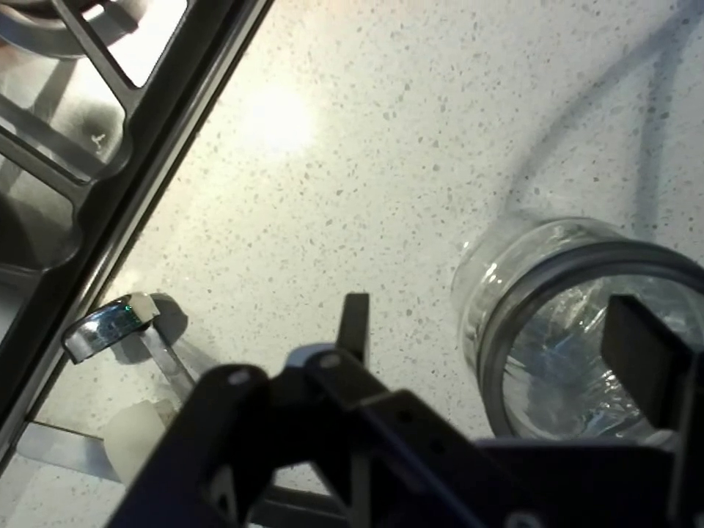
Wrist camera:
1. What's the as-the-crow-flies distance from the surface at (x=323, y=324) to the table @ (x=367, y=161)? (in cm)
approx 10.9cm
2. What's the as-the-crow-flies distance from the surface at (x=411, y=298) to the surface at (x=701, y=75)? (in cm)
approx 21.4cm
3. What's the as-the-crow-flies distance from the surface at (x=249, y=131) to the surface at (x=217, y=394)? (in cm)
approx 26.1cm
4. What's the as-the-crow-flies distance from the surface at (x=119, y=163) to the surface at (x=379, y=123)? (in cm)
approx 15.5cm
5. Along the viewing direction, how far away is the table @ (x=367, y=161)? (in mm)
Somewhere near 334mm.
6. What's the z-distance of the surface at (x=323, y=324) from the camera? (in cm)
Its depth is about 35.4cm.
